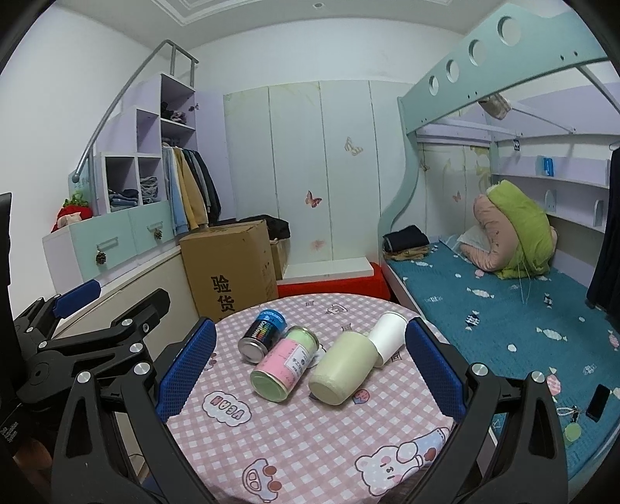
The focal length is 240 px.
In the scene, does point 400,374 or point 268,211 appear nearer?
point 400,374

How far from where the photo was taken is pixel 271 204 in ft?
6.01

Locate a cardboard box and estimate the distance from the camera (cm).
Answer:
(233,268), 121.0 cm

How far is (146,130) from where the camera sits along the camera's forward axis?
3.694 feet

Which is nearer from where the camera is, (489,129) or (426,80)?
(426,80)

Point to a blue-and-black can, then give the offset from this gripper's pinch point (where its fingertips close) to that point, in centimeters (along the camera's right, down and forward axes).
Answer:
(264,335), offset (-8.6, 12.0, 29.5)

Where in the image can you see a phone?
(597, 401)

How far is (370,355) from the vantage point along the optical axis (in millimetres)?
344

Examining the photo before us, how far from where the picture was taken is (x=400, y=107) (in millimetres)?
1544

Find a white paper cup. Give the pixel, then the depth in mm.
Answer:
(388, 337), 378 mm

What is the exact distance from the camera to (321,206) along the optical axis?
182.8 centimetres

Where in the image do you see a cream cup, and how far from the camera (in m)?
(343, 368), 0.313 m

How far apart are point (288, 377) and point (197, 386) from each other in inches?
7.52

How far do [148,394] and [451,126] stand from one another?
2.19 m

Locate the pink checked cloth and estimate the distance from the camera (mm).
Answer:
(310,446), 242 mm

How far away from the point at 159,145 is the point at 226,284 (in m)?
0.96

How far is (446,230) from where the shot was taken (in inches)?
71.16

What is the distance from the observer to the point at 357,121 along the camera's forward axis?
63.97 inches

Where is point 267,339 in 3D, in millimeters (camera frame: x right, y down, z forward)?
(-78, 163, 424)

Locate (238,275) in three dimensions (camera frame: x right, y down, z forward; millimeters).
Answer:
(-373, 124, 1223)

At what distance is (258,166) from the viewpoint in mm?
1755

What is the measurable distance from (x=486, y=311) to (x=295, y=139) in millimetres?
1680

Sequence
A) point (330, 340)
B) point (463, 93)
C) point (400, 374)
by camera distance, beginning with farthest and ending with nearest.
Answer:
point (463, 93) → point (330, 340) → point (400, 374)
